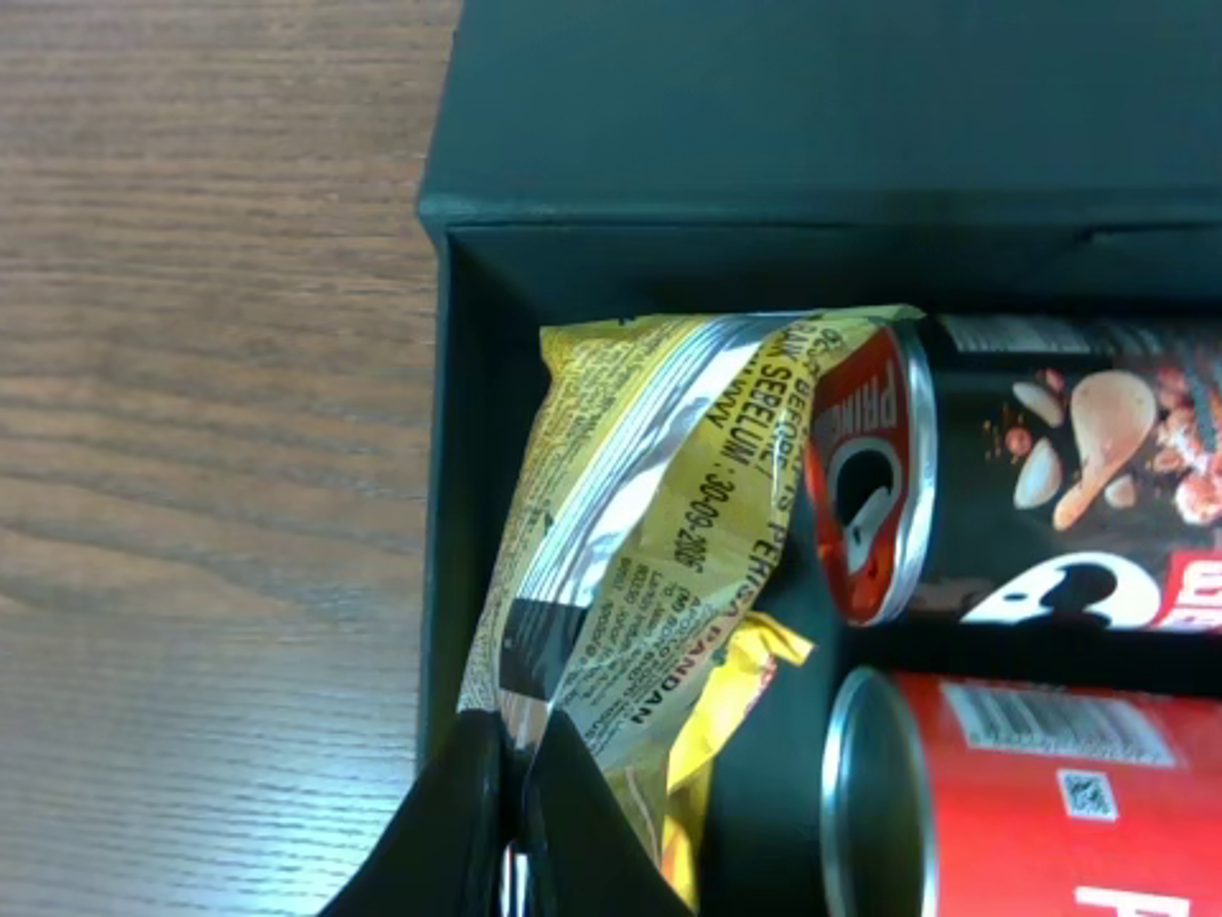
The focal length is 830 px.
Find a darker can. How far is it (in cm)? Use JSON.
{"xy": [1065, 472], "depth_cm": 15.1}
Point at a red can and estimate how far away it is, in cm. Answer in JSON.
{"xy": [1029, 801], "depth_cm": 14.7}
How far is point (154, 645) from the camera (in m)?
0.237
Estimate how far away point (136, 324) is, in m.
0.249
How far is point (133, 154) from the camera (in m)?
0.255
